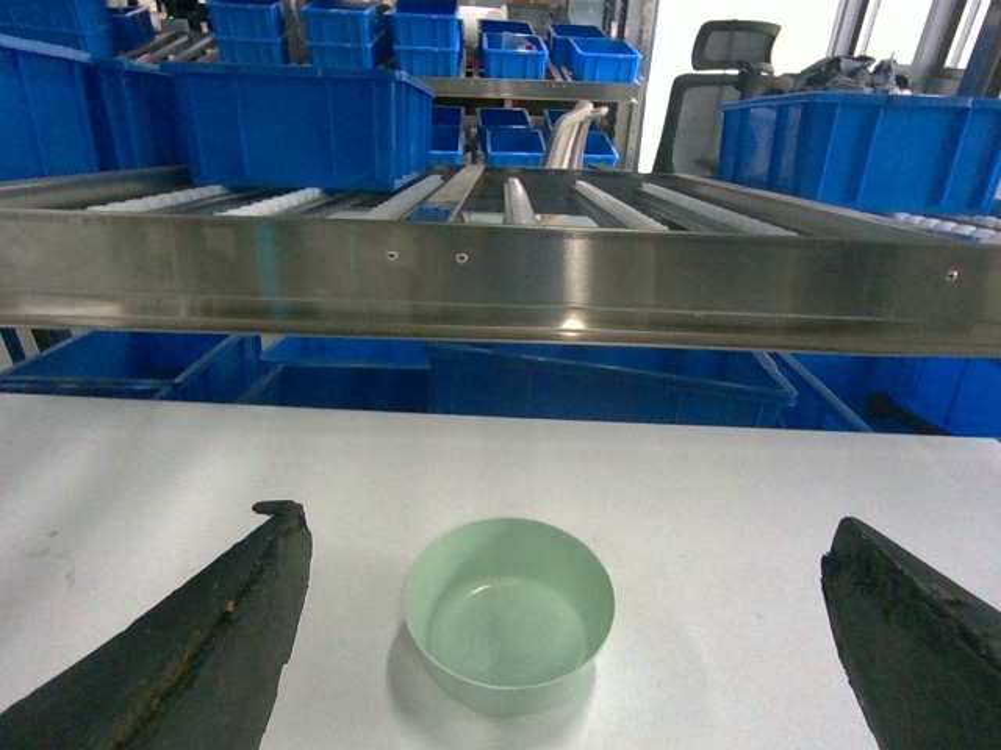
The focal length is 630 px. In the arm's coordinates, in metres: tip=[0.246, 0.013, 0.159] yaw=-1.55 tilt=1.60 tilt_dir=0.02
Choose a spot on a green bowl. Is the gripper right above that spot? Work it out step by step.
Green bowl: at (510, 613)
Going straight down, the gripper lands: below the picture
Offset right in the picture ~ -0.007 m
Offset up in the picture ~ 0.206 m
Picture right, in the arm's axes = (cos(yaw), sin(yaw)) = (cos(-1.55), sin(-1.55)) = (0.021, -1.000)
Picture up, in the arm's axes = (-sin(yaw), cos(yaw)) = (1.000, 0.021)
Move = offset right * picture right + offset up * picture up = -0.007 * (0.021, -1.000) + 0.206 * (1.000, 0.021) = (0.206, 0.011) m
Target = tip + move = (0.246, 0.013) + (0.206, 0.011) = (0.452, 0.024) m
Length of the move = sqrt(0.206**2 + 0.011**2) = 0.206 m
Lined up (within 0.02 m)? 0.206 >= 0.02, so no
